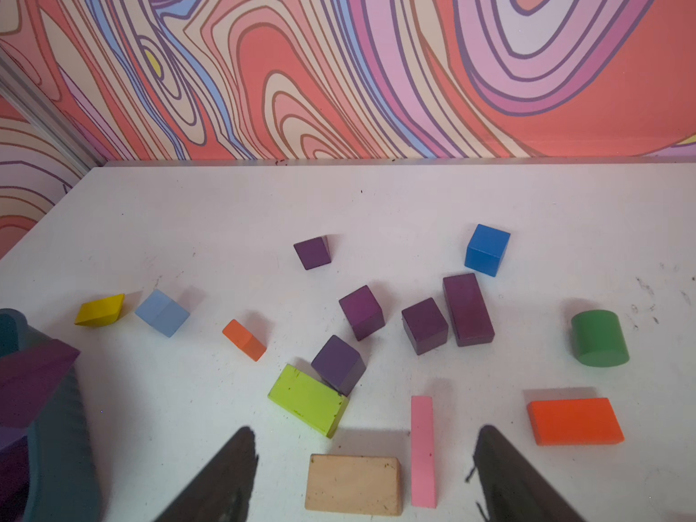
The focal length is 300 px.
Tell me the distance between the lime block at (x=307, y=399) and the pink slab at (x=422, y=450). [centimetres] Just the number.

9.8

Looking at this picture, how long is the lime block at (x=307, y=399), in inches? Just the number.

2.5

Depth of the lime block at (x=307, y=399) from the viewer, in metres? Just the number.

0.247

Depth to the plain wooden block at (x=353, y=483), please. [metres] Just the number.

0.197

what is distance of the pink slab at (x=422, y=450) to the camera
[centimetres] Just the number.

20.2

